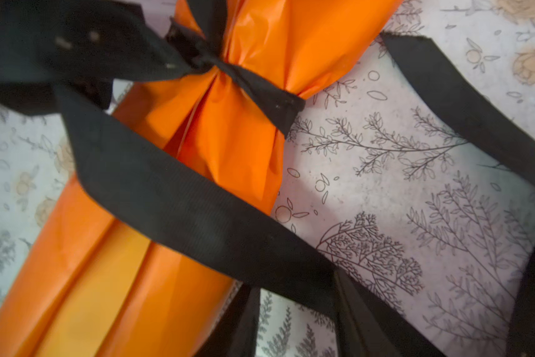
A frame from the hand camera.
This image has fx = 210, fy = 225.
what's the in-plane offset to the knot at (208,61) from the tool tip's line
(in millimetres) left: 33 mm, then up: 84 mm
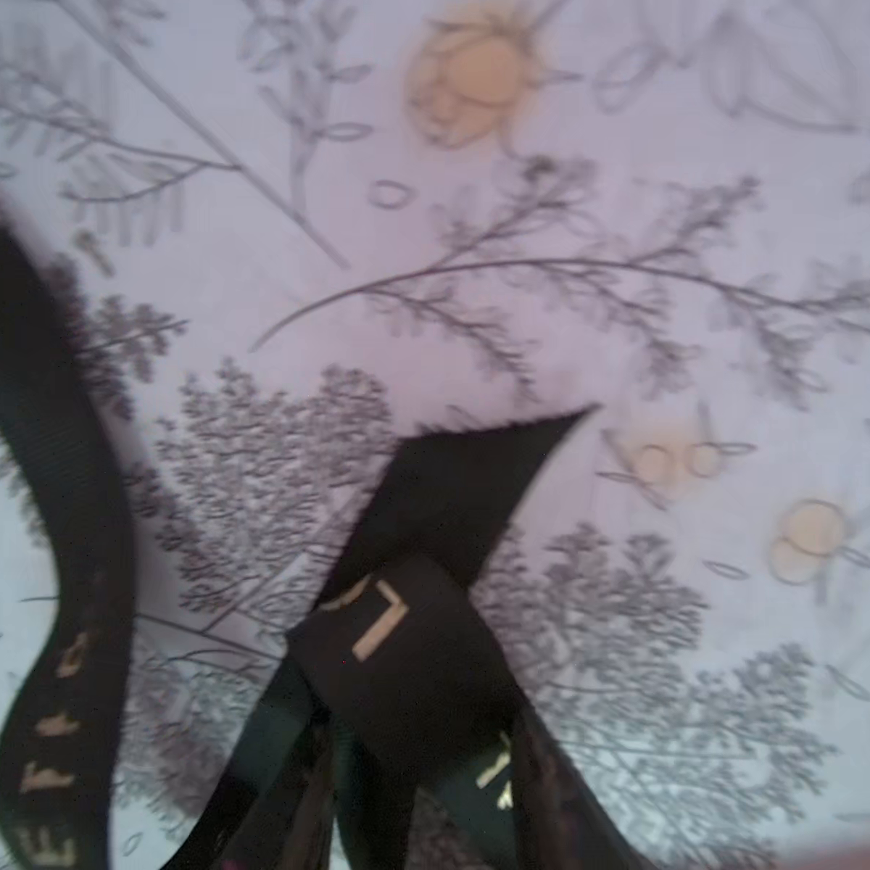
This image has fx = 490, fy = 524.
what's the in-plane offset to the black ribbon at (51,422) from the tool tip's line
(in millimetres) left: 65 mm, then up: 54 mm
